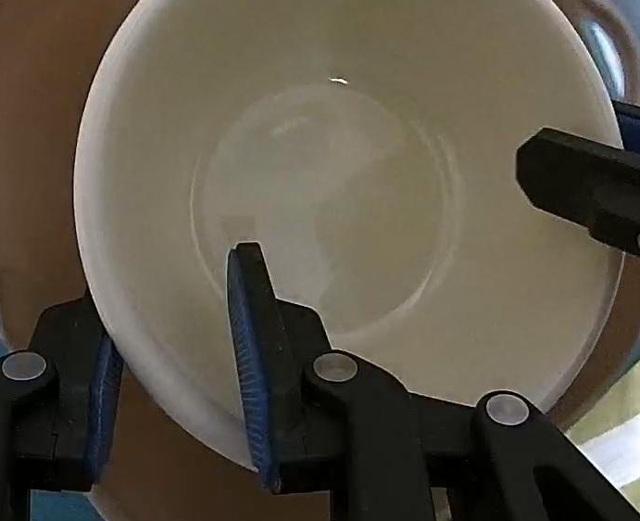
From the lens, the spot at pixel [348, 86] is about 6.1 inches away.
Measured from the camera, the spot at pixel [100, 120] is 3.7 inches away.
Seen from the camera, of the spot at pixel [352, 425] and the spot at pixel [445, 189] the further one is the spot at pixel [445, 189].
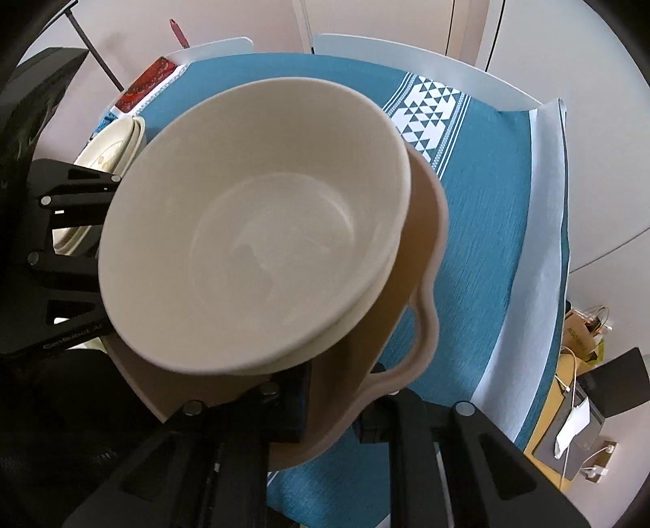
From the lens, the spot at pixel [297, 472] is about 4.5 inches away.
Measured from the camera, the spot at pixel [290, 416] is 2.6 inches away.
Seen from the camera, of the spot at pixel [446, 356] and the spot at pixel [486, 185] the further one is the spot at pixel [486, 185].
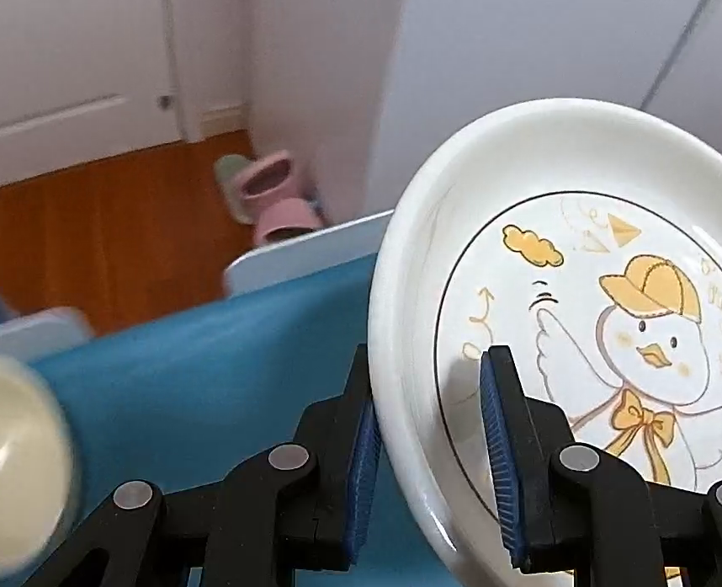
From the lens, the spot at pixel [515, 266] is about 5.8 inches away.
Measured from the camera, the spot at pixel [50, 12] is 32.5 inches away.
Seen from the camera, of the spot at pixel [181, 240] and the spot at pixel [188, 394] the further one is the spot at pixel [181, 240].
